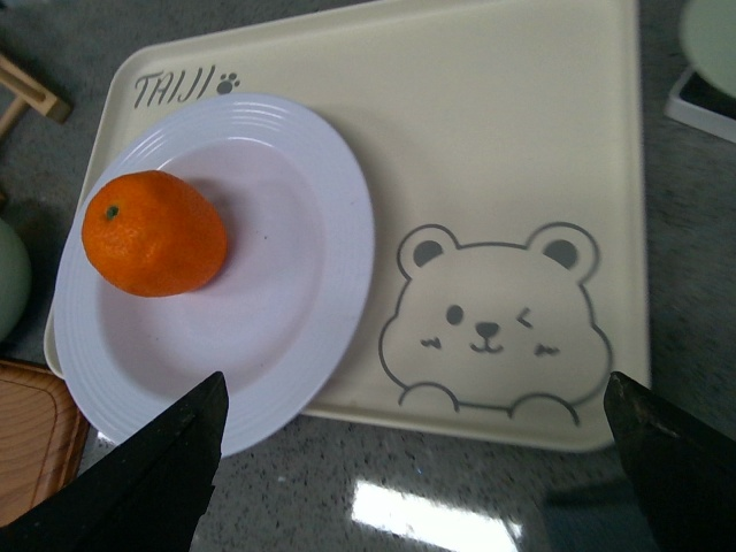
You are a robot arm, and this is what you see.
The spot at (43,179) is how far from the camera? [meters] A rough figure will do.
Around 0.39m
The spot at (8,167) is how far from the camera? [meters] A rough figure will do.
Around 0.41m
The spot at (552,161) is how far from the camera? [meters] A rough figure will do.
Around 0.24m
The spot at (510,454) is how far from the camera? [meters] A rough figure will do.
Around 0.22m
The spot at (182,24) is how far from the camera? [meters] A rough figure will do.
Around 0.38m
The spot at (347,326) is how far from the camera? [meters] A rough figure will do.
Around 0.23m
